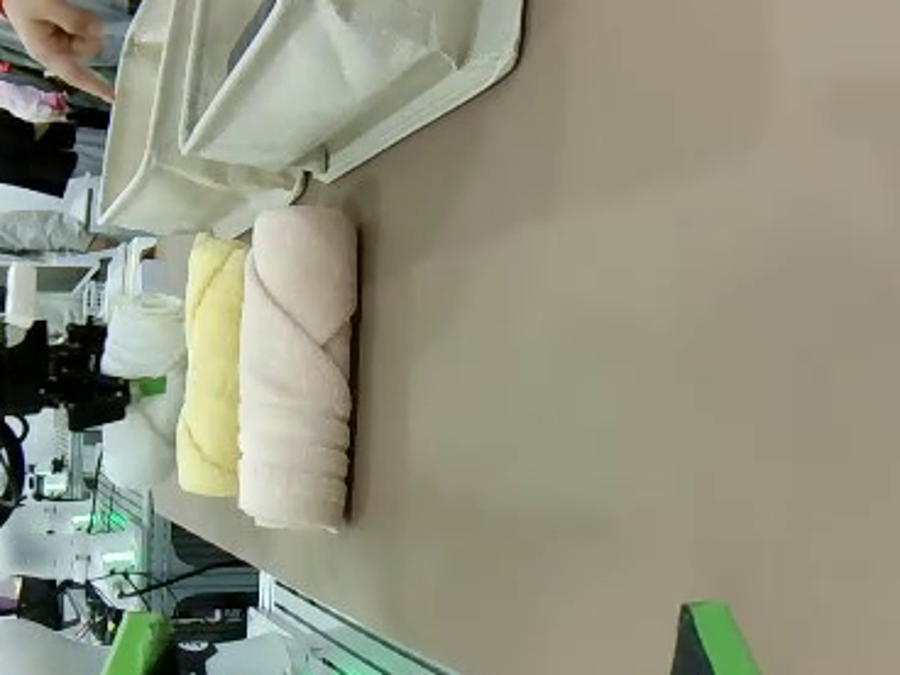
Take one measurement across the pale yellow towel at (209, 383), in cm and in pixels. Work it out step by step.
Actual size: about 21.4 cm
Edge pixels: (205, 495), (215, 238)
Size in the image = sqrt((215 - 205)^2 + (495 - 238)^2) = 257 px
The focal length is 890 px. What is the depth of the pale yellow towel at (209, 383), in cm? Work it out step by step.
Distance = focal length * actual size / size in the image = 890 * 21.4 / 257 = 74.1 cm
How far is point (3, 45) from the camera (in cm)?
234.5
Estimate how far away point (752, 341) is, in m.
0.302
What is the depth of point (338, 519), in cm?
58.5
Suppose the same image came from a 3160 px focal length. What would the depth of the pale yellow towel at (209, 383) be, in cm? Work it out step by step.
Distance = focal length * actual size / size in the image = 3160 * 21.4 / 257 = 263.1 cm
